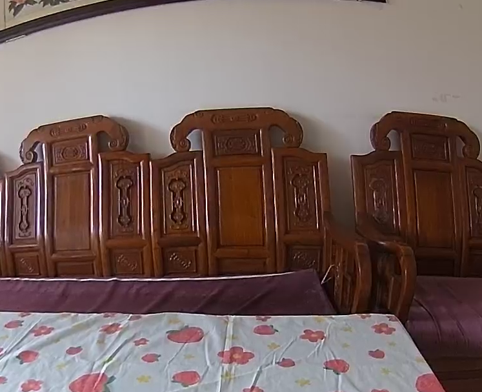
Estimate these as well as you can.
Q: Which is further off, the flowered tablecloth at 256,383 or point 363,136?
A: The farther one is point 363,136.
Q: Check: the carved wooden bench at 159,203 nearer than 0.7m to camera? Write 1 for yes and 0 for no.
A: 0
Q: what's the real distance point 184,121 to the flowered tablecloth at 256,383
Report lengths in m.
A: Close to 1.17m.
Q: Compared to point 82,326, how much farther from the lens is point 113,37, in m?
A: Something like 0.76m.
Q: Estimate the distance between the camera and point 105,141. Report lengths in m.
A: The camera is 1.60m from point 105,141.
